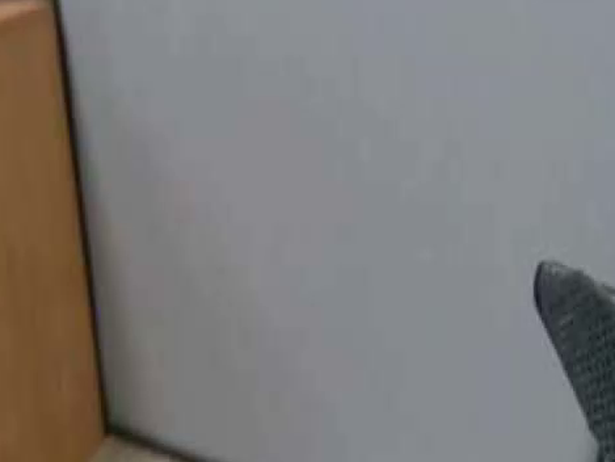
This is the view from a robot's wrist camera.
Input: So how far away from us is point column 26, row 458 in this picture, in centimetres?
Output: ~66.4 cm.
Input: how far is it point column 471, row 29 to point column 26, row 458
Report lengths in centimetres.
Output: ~54.9 cm.
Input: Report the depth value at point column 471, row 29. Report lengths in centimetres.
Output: ~50.5 cm.
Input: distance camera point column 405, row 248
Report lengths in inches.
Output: ~22.5 in.
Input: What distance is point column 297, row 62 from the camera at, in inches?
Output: ~21.9 in.
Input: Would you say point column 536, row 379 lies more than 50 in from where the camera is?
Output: No.
